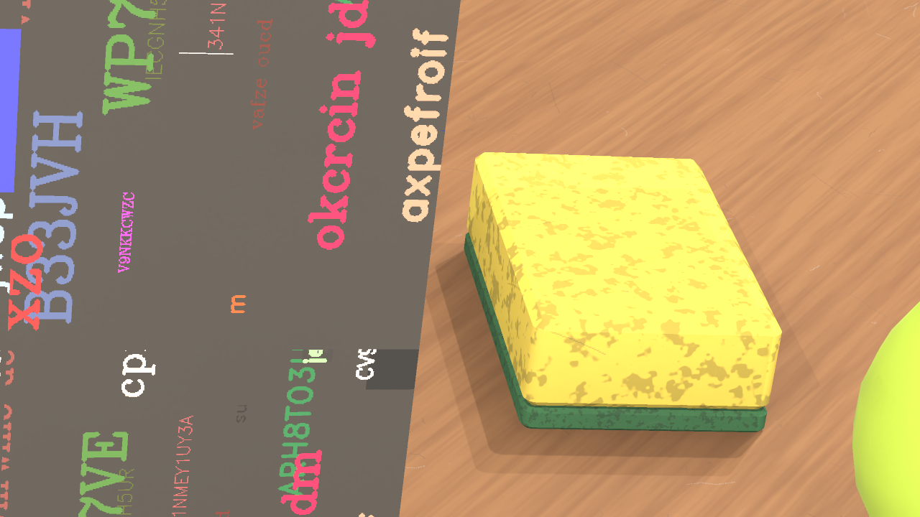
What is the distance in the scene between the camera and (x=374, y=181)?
0.53 m

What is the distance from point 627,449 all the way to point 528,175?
93mm

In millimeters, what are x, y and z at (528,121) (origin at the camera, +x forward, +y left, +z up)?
(864, -20, 40)

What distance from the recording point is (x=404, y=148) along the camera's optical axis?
52.7 cm

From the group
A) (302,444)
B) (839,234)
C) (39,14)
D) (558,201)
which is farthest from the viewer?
(839,234)

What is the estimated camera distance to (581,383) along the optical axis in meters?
0.70

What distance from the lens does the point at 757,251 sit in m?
0.81

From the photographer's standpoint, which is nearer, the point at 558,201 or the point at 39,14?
the point at 39,14

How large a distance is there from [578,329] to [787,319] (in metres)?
0.10

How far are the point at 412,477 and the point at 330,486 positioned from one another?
12.4 centimetres

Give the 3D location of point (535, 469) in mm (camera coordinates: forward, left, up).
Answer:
(690, -18, -50)

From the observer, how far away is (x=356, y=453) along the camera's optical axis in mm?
556

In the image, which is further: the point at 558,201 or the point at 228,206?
the point at 558,201

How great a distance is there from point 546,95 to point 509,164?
0.12 m

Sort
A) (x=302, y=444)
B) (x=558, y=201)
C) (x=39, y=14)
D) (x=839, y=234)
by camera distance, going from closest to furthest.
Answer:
(x=39, y=14) < (x=302, y=444) < (x=558, y=201) < (x=839, y=234)

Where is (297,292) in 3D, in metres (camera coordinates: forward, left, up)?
(0.536, 0.030, -0.006)

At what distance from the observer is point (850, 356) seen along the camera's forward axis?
757 mm

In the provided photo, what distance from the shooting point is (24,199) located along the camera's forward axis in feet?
1.69

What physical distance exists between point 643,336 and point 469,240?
3.71 inches

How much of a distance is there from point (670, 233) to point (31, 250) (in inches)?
10.07

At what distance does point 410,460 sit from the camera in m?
0.69

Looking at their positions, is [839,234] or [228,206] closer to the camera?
[228,206]

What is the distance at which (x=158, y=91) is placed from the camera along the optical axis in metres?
0.51
